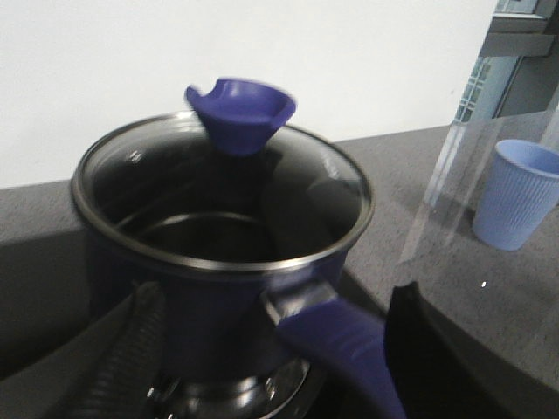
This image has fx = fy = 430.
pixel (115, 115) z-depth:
47 cm
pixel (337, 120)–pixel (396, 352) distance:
57 cm
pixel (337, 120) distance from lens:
65 cm
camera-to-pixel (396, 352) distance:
10 cm
